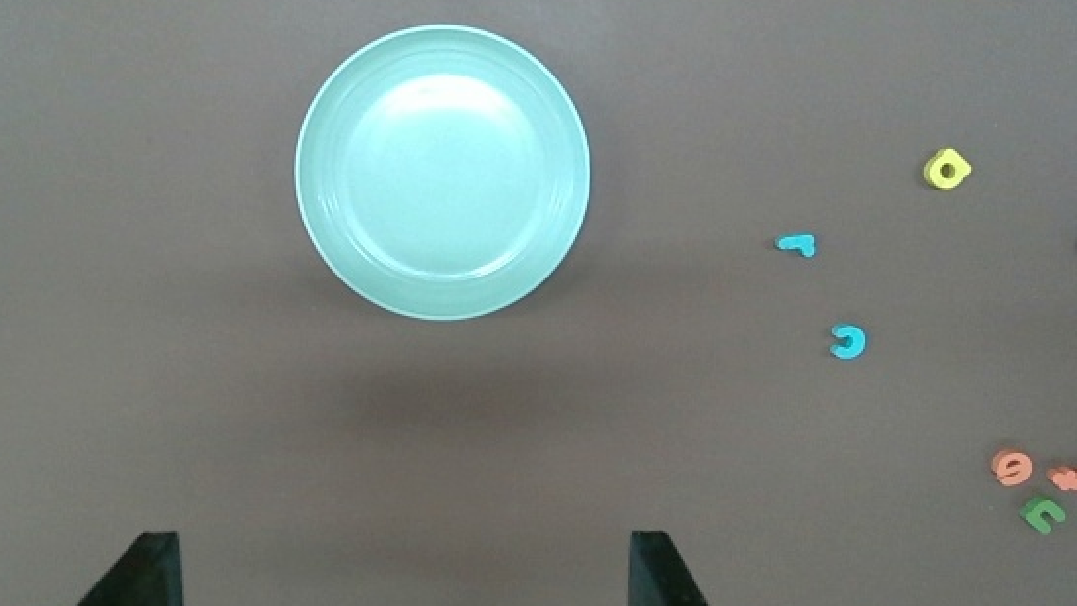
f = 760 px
the plate range from camera (centimetres)	52.5
true width of the plate (centimetres)	19.7
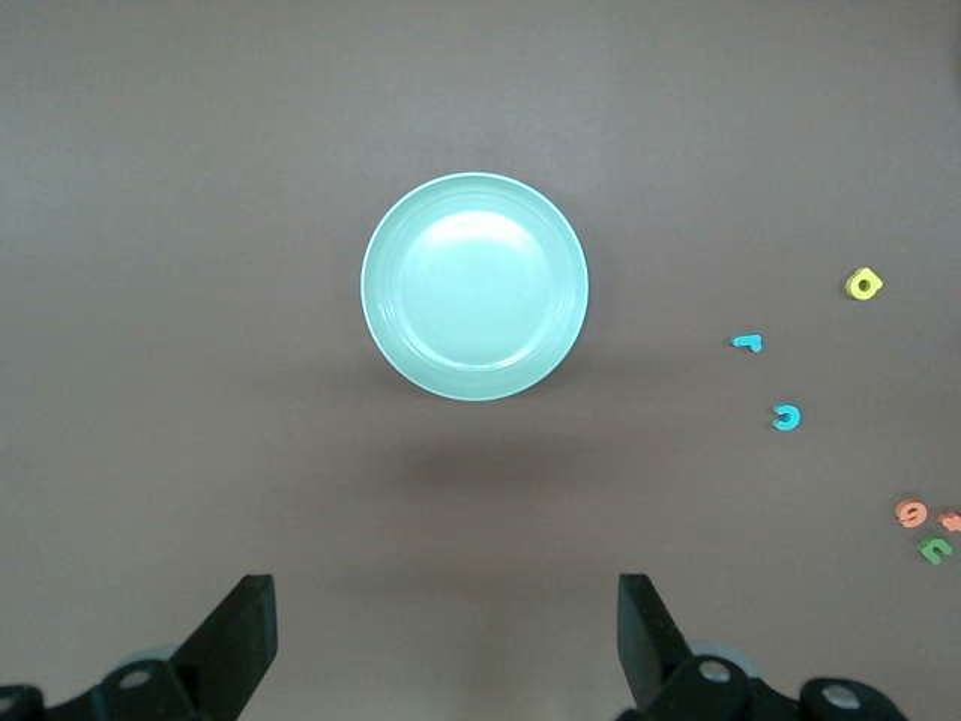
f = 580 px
the plate range from camera (centimetres)	52.1
